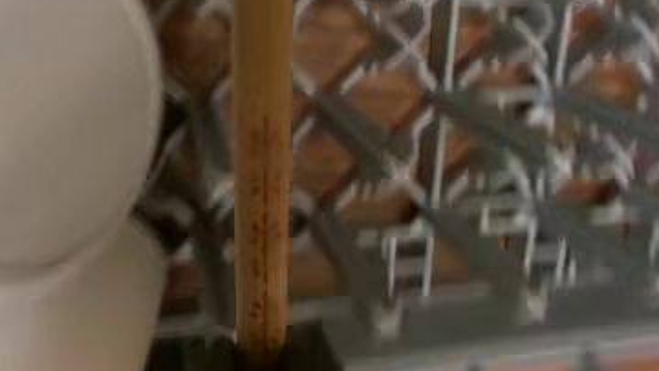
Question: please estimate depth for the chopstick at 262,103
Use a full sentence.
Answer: In this image, the depth of the chopstick at 262,103 is roughly 82 millimeters.

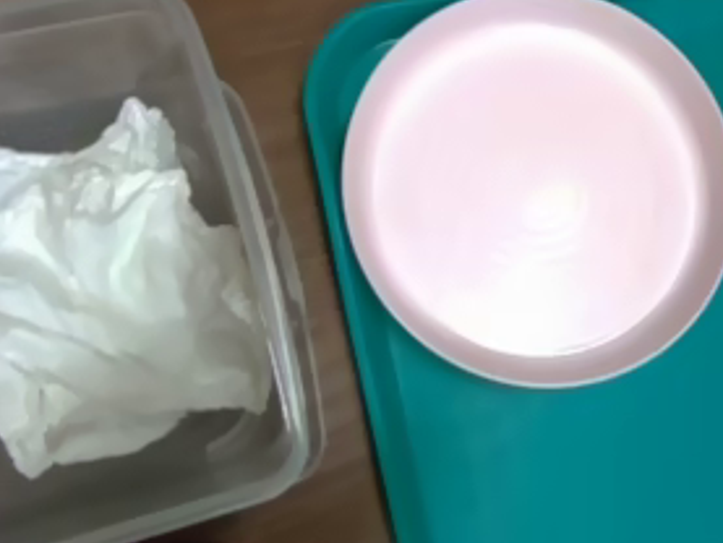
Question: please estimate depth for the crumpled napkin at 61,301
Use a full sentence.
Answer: In this image, the depth of the crumpled napkin at 61,301 is roughly 363 millimeters.

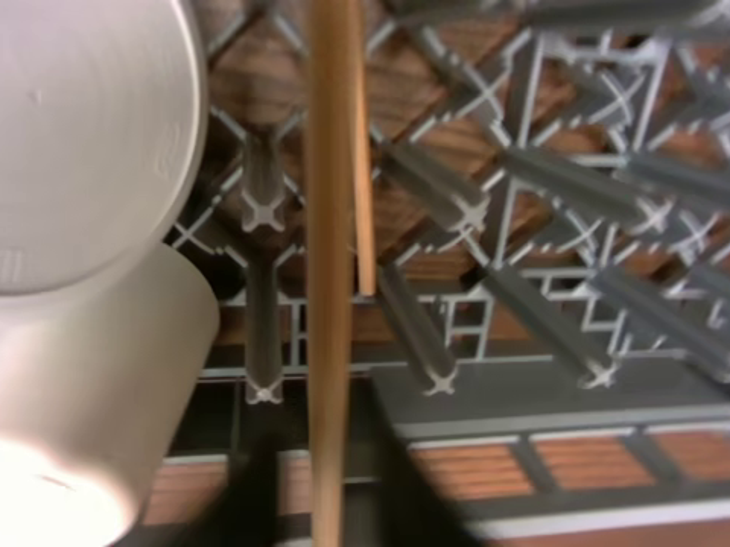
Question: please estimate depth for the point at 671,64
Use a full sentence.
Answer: In this image, the depth of the point at 671,64 is roughly 202 millimeters.

